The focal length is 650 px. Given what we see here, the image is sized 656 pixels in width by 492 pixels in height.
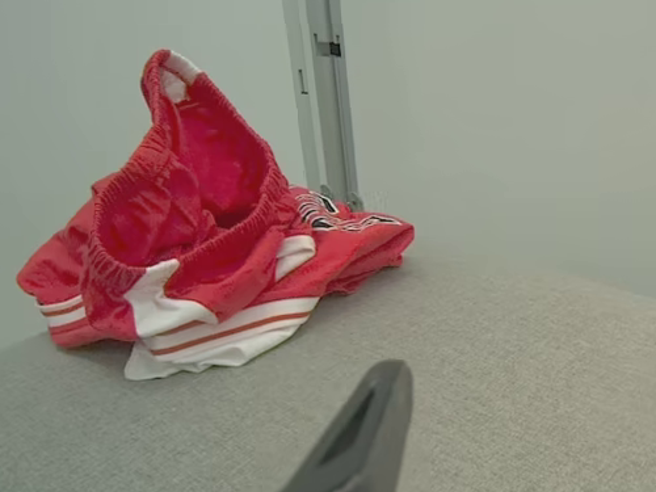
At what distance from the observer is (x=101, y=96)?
2.926 ft

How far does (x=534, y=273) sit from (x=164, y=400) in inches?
11.70

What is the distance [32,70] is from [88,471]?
0.596 m

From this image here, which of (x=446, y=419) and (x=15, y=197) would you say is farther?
(x=15, y=197)

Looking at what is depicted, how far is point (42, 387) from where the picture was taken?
455mm

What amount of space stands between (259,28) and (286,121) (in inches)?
5.34

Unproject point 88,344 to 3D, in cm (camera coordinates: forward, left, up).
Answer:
(50.1, 16.0, -7.0)

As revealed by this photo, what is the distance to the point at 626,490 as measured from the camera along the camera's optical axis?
0.269m

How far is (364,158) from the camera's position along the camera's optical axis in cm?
119.1

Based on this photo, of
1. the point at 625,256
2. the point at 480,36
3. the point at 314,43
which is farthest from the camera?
the point at 314,43

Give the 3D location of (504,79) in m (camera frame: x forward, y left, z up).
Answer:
(0.918, -0.247, 0.237)

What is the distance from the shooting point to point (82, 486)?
35.7 cm

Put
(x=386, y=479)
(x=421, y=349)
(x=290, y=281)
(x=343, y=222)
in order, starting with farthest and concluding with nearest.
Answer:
(x=343, y=222) > (x=290, y=281) > (x=421, y=349) > (x=386, y=479)

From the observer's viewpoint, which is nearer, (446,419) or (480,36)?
(446,419)

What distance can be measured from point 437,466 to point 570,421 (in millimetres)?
78

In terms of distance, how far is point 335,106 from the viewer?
1192 mm

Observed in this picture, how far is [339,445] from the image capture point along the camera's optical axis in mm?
90

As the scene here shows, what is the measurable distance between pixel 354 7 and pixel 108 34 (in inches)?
15.42

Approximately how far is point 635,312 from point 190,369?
1.007 feet

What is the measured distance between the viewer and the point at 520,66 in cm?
89.0

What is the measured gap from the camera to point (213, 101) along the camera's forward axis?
0.496 metres

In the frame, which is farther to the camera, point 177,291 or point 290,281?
point 290,281

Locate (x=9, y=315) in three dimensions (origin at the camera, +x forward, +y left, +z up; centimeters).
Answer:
(87.1, 36.0, -8.6)
